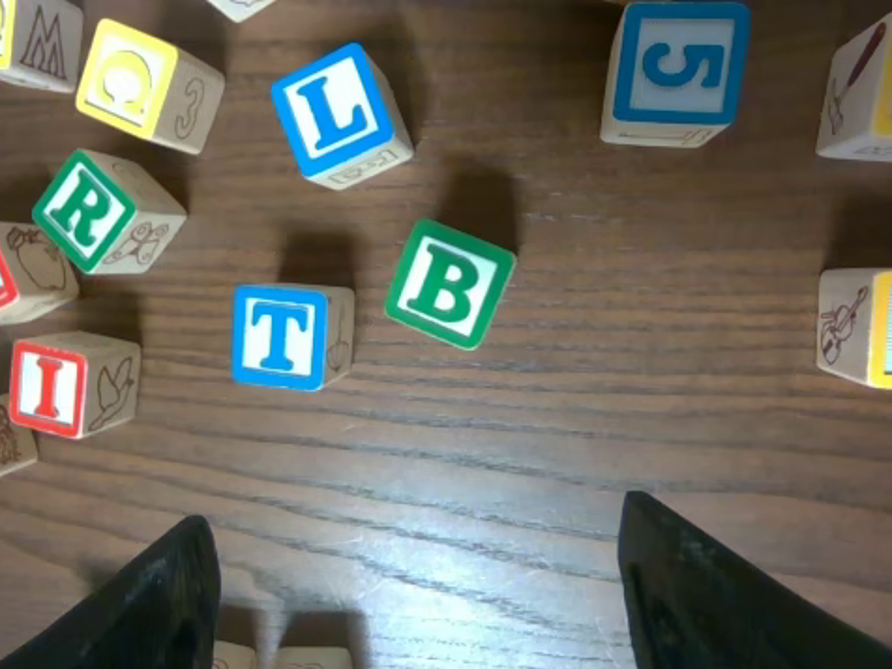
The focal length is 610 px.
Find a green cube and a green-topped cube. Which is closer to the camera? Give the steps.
Green cube: pixel (454, 268), depth ≈ 17.2 cm
Green-topped cube: pixel (109, 214), depth ≈ 19.3 cm
Comparison: 17.2 < 19.3
Closer: green cube
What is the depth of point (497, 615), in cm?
21.2
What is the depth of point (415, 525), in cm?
21.4
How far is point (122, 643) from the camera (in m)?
0.07
